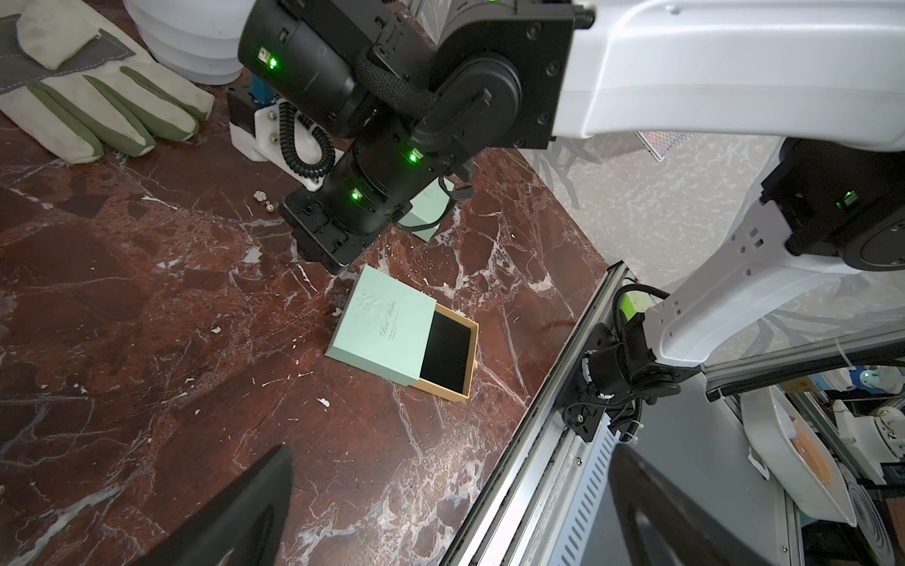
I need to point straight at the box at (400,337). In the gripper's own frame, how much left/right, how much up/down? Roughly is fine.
5 cm left and 11 cm down
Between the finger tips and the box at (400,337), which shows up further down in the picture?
the finger tips
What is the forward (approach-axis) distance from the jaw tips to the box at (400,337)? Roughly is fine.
approximately 21 cm
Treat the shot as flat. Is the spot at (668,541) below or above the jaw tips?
below
